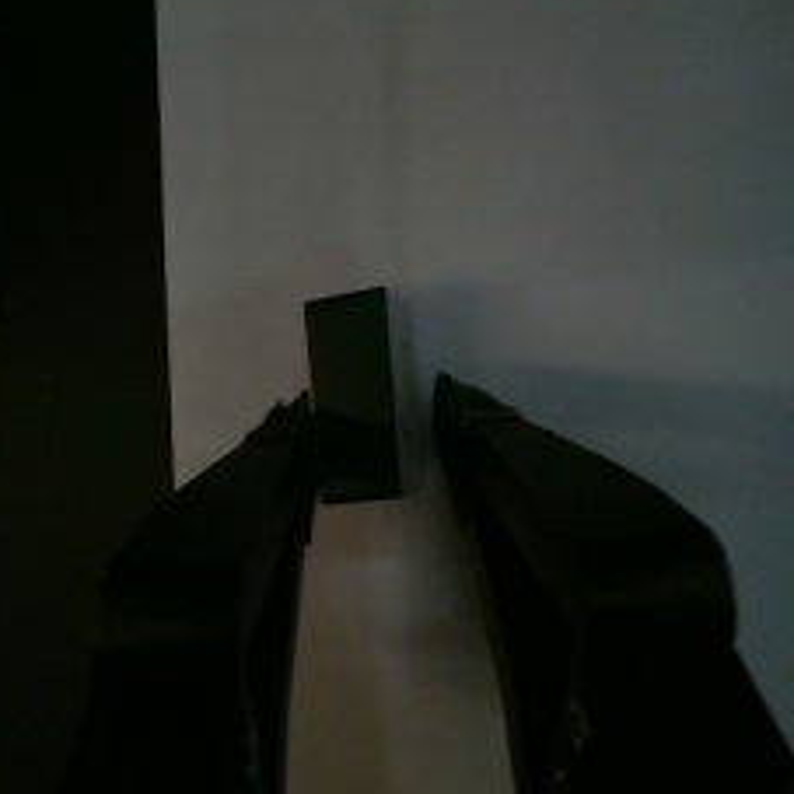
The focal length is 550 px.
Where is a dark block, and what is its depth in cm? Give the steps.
Pixel: (355, 400)
Edges: (311, 400), (391, 393)
Span in the image = √((391 − 311)² + (400 − 393)²) = 80 px
True span ≈ 1.8 cm
Distance from the camera = focal length × true span ÷ span in the image = 550 × 1.8 ÷ 80 = 12.4 cm
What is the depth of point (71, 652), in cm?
18.4
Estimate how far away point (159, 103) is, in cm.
17.9
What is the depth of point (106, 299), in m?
0.18
